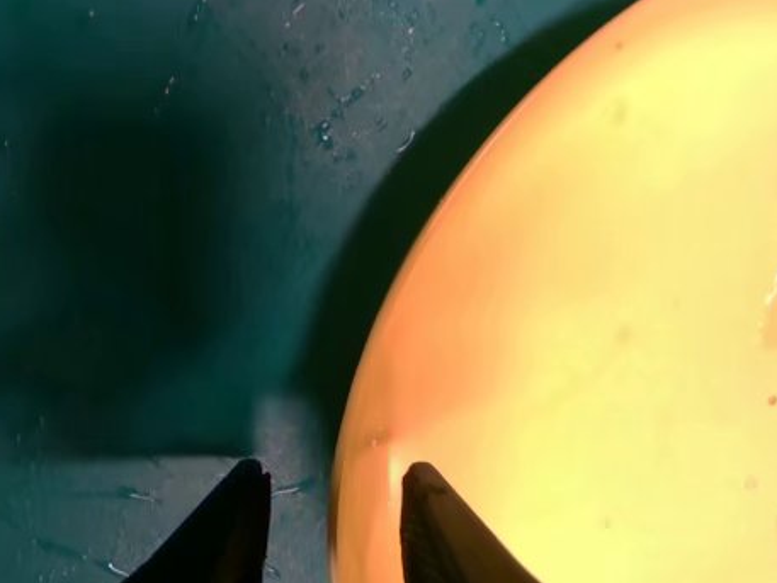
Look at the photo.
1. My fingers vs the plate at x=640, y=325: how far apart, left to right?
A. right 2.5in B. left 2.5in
A.
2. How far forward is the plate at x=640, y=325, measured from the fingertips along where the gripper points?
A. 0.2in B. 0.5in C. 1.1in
C.
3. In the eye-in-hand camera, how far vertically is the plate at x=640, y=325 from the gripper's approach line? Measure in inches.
Up 0.7in.
